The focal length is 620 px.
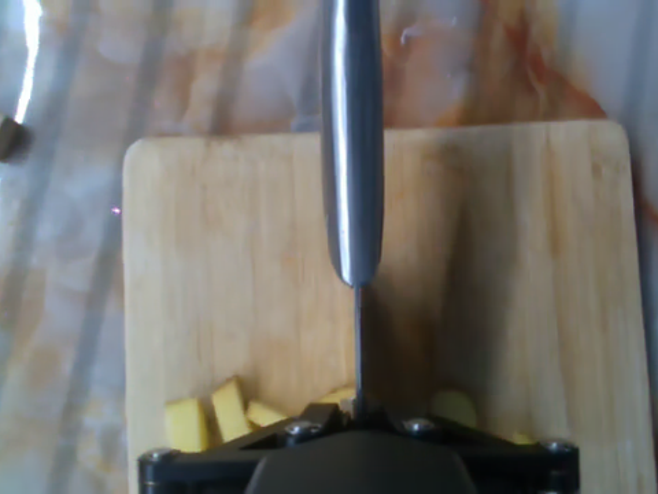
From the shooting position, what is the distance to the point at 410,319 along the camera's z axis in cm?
28.3

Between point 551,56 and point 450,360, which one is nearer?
point 450,360

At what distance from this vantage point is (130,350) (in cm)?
28.5

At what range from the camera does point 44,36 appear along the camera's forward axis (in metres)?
0.315

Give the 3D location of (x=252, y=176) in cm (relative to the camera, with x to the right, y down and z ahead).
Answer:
(-3.5, -3.3, 28.8)

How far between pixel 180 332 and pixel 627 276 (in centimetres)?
20.6

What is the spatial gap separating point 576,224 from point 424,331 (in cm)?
8.7

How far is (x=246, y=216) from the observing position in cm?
28.7

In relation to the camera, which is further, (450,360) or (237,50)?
(237,50)

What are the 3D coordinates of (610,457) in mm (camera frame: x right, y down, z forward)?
(128, 96, 276)

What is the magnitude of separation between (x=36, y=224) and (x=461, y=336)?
0.209m

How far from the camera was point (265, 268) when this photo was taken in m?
0.286

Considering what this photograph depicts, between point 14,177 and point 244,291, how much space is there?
0.419 feet

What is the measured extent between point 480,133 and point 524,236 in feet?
0.172

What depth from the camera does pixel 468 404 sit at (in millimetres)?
279

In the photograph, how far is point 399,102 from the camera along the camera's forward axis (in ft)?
1.007

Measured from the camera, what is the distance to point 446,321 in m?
0.282

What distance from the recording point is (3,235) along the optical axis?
310mm

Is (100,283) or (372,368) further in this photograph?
(100,283)

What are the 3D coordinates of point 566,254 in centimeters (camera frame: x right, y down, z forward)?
(11.1, 0.4, 28.2)

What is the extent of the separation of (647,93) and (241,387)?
24.5cm
